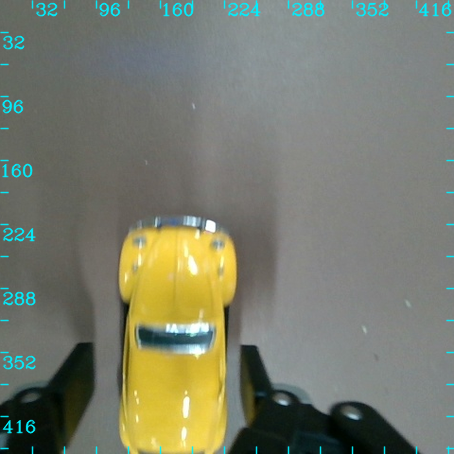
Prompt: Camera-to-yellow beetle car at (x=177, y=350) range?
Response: 13.1 cm

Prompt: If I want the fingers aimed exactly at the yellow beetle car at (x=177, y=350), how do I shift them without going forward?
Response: 0.5 cm to the right; 2.0 cm up

